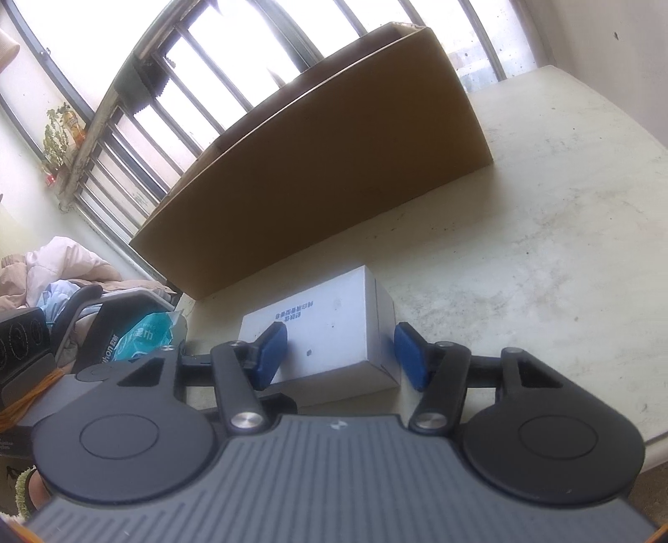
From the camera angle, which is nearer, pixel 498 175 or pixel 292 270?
pixel 498 175

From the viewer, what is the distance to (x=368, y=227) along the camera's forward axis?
11.11 inches

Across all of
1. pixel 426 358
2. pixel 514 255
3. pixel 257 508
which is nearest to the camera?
pixel 257 508

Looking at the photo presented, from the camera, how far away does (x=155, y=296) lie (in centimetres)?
67.4

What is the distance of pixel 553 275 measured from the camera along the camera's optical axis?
0.472 ft

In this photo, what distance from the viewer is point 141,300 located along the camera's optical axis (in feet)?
2.10

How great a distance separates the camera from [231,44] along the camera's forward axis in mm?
710

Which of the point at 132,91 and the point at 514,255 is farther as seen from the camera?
the point at 132,91

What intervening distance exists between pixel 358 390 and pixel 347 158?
182 mm

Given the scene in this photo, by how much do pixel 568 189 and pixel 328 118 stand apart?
7.37 inches

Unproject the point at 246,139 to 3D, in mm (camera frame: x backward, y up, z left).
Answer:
(-241, 99, 77)

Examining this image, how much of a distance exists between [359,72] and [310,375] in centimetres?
19.9

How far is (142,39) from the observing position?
635mm

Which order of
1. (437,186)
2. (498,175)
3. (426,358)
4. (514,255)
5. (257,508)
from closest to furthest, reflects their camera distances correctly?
1. (257,508)
2. (426,358)
3. (514,255)
4. (498,175)
5. (437,186)

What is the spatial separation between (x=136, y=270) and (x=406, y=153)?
1.90 m

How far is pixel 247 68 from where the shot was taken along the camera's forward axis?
2.494 ft

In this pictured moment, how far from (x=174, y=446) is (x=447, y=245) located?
20.3cm

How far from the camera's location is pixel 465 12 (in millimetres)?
535

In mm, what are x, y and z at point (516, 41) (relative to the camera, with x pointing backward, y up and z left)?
(-569, 566, -472)

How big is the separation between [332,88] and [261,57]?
0.72 meters

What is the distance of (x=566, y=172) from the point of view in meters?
0.18

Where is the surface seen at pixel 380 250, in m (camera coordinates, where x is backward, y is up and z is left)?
(-0.251, 0.005, -0.035)

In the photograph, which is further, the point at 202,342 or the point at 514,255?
the point at 202,342
